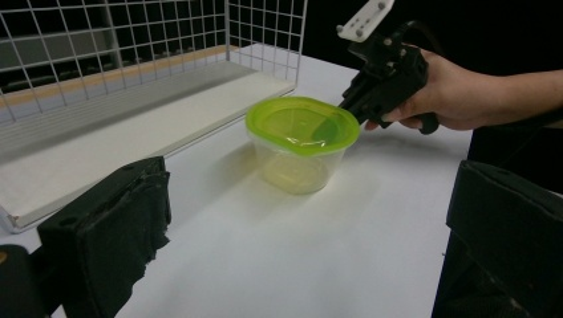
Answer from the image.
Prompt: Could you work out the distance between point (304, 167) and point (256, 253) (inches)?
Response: Close to 3.3 in.

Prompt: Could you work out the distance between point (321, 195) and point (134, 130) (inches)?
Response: Close to 8.5 in.

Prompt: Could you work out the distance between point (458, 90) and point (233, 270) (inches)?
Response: Close to 10.7 in.

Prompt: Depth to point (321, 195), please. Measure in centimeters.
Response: Maybe 28.1 cm.

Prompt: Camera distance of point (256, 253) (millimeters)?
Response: Its depth is about 219 mm.

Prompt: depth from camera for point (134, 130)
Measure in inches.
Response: 12.5 in.

